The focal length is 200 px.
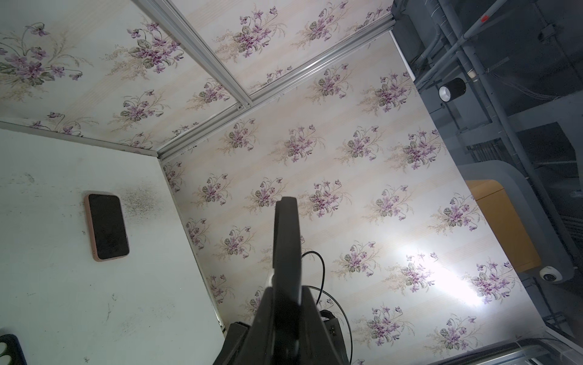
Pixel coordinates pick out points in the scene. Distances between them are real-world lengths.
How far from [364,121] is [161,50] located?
2.073 feet

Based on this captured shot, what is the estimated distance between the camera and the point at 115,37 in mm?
399

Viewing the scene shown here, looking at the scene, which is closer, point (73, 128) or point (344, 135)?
point (73, 128)

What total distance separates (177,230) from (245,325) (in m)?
0.551

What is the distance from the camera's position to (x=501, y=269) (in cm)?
65.6

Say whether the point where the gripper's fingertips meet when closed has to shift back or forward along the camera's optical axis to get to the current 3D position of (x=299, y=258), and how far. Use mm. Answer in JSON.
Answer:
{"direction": "back", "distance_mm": 17}

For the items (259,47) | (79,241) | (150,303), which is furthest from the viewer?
(259,47)

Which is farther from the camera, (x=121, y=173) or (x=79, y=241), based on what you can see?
(x=121, y=173)

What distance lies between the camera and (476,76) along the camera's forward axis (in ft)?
6.400

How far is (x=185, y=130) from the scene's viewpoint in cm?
77.1

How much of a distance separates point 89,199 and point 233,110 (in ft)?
1.598

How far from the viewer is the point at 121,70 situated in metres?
0.461

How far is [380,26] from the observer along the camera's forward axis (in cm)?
70.5

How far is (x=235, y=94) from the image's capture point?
671 millimetres

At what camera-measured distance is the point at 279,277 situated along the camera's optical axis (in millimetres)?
75

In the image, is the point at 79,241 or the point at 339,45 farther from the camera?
the point at 339,45

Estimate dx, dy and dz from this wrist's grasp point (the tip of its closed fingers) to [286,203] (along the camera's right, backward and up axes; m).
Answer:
(-0.001, -0.004, 0.040)

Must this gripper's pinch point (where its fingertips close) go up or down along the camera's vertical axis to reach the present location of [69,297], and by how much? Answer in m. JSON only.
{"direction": "down", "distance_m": 0.150}

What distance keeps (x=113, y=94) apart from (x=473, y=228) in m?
1.111

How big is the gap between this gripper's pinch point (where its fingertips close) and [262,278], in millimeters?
751

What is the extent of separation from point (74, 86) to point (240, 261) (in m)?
0.656

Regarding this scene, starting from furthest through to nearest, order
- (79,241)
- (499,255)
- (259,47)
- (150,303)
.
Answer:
(499,255) → (259,47) → (150,303) → (79,241)

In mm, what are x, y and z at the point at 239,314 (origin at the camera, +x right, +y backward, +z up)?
(-186, -785, -483)

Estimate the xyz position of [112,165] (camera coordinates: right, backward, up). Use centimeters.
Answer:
(-48.8, -56.7, 3.7)

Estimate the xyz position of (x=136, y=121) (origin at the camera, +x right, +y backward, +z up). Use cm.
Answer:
(-45.4, -61.4, 16.6)

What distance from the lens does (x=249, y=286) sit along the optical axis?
2.571 feet

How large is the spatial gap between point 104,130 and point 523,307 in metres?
1.356
